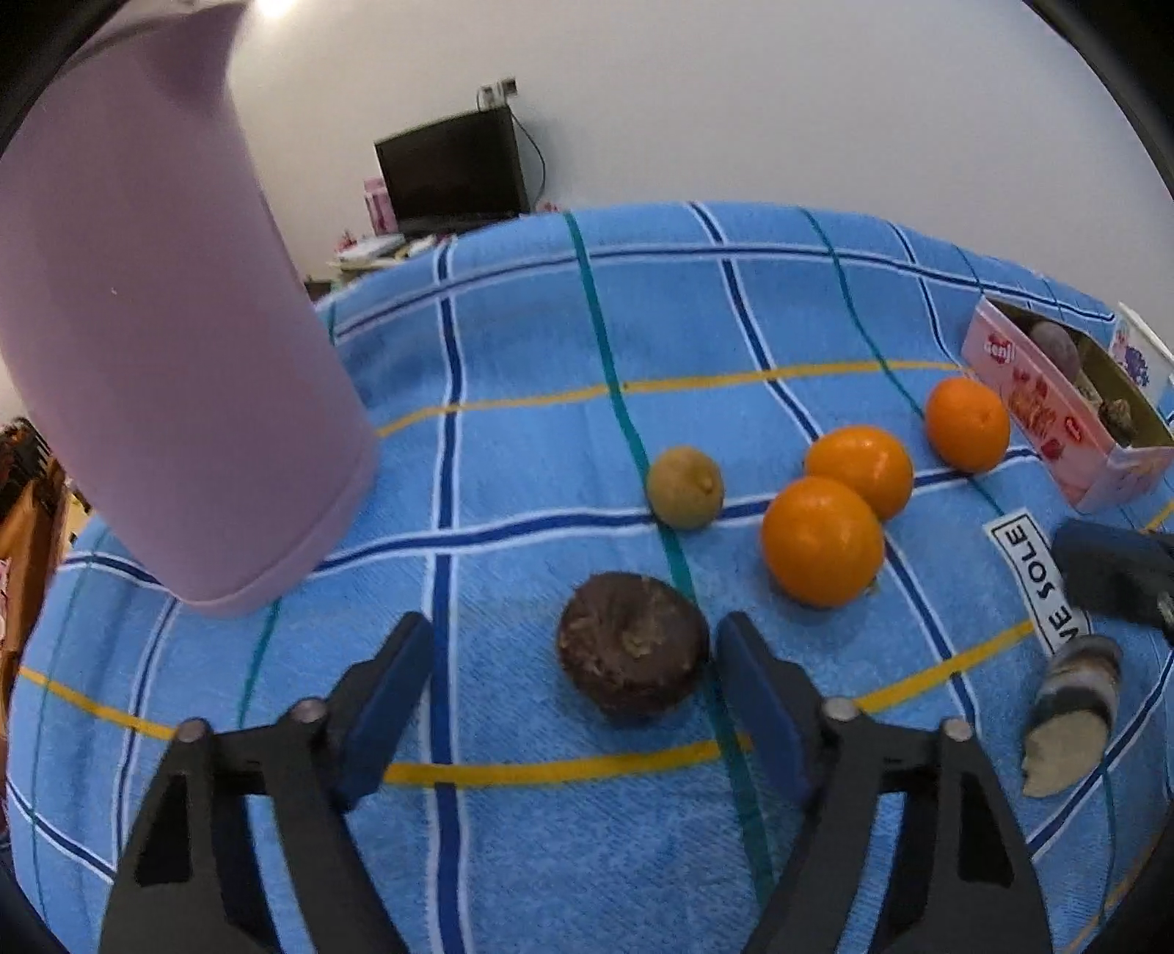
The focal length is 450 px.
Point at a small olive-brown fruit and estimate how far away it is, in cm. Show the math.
Position in the image: (684, 486)
Endpoints: (685, 445), (685, 530)
Size in pixels = 530 - 445 = 85 px
Physical size: about 2.7 cm
Distance from the camera = focal length * physical size / size in pixels = 450 * 2.7 / 85 = 14.3 cm
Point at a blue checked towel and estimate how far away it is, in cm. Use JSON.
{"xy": [514, 353], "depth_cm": 21.6}
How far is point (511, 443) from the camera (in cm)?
18.3
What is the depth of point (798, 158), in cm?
84.4
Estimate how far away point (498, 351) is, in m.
0.217
